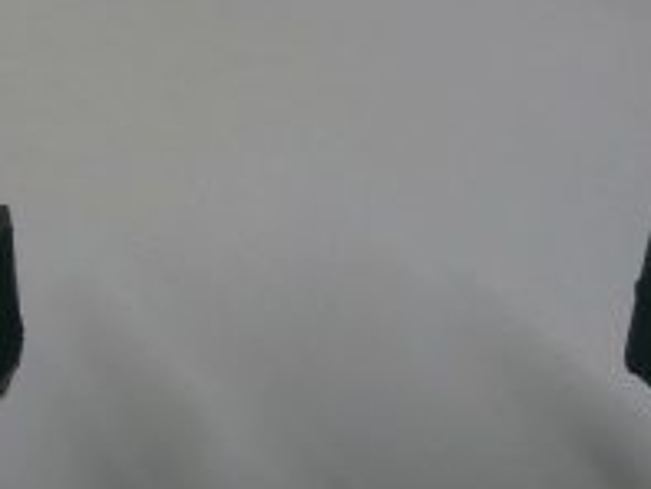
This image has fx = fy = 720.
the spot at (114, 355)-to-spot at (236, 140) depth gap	1.9 inches
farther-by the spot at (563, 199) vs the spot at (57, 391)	1.9 inches
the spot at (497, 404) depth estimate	6.3 inches
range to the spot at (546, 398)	6.4 inches
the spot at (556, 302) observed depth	7.0 inches
